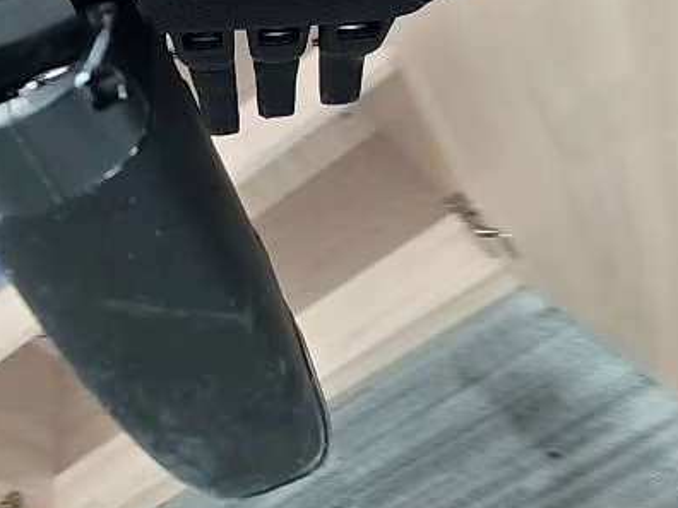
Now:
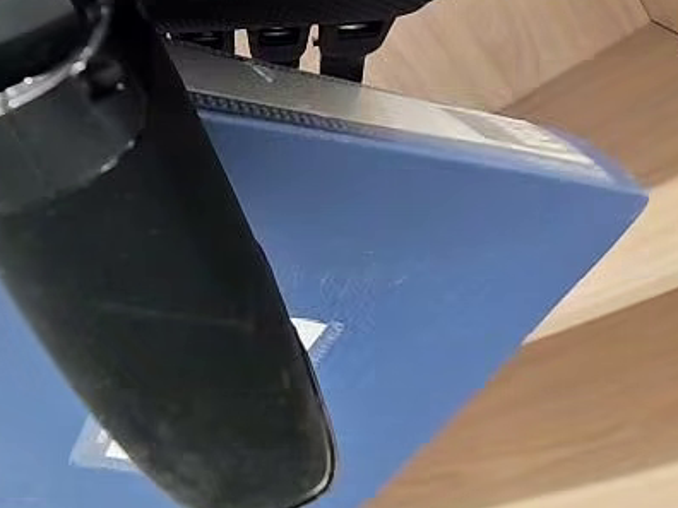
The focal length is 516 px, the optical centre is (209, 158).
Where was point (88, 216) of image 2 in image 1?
on the gripper
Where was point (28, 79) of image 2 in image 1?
moved
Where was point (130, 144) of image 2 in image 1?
moved
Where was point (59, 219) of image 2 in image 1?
on the gripper
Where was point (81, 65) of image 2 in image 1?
moved
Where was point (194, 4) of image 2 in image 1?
on the gripper
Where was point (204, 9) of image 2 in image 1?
on the gripper
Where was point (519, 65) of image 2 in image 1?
hidden
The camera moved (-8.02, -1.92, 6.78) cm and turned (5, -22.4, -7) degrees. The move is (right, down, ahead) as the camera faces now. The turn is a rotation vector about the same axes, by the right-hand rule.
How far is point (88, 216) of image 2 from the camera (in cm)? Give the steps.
Match in image 1: it moves with the camera, so can't triangulate
Depth by eye ~ 7.0 cm
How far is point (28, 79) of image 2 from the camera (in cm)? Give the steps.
Match in image 1: it moved, so can't triangulate
Depth by eye ~ 6.5 cm
